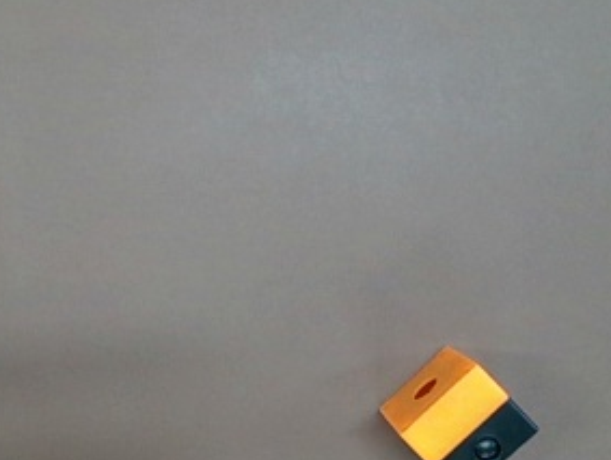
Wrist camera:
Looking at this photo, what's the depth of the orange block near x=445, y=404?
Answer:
It's 57.5 cm away.
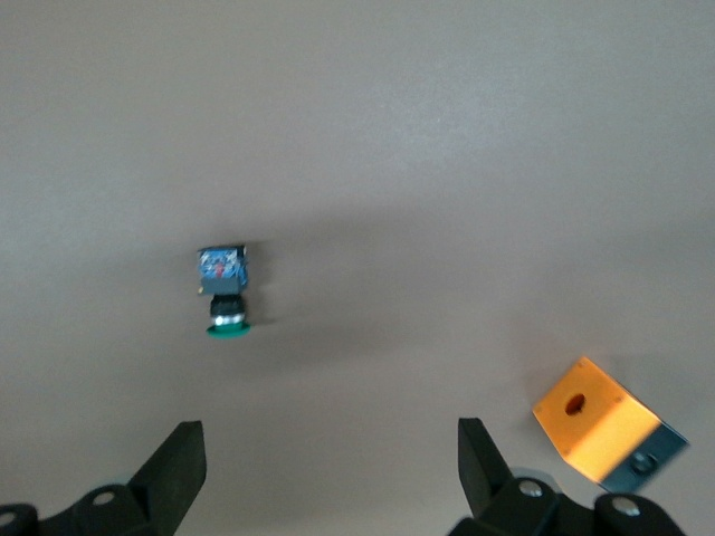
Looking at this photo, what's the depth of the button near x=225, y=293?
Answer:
It's 37.5 cm away.
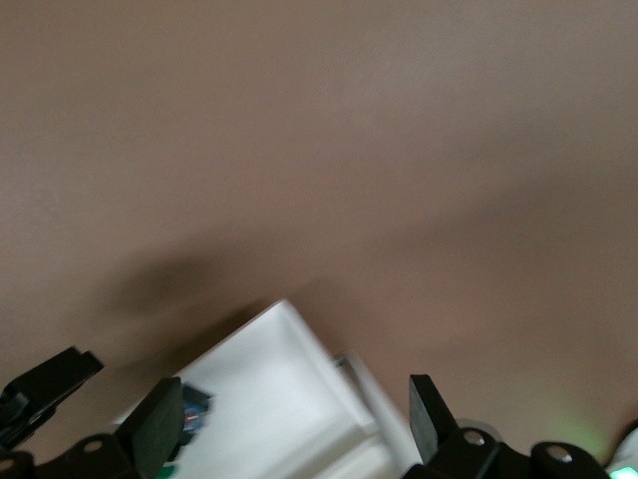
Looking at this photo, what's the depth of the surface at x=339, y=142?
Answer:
It's 42.5 cm away.
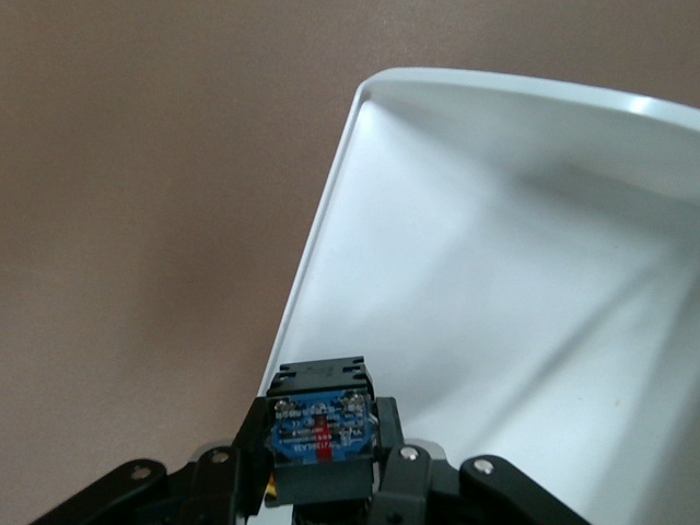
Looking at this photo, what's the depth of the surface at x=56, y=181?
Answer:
It's 24.5 cm away.
